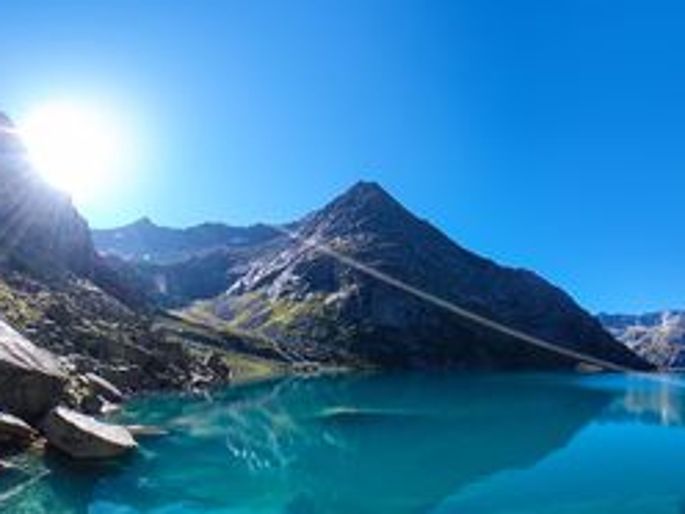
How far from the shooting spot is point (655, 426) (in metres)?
74.2

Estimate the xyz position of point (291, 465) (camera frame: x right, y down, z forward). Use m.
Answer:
(-3.08, 11.23, 43.89)

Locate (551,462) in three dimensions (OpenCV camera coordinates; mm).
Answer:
(11325, 11943, 49782)

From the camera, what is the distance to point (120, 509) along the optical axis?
28586 mm

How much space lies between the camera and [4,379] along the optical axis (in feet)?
119

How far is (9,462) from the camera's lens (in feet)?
103

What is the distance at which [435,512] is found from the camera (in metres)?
33.2

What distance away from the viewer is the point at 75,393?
4595 centimetres

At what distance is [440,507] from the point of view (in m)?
34.4

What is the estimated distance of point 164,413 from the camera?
63887 mm

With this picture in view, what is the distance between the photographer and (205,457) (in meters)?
42.9

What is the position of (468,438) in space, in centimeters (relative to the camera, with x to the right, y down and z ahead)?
(852, 1345, 6272)
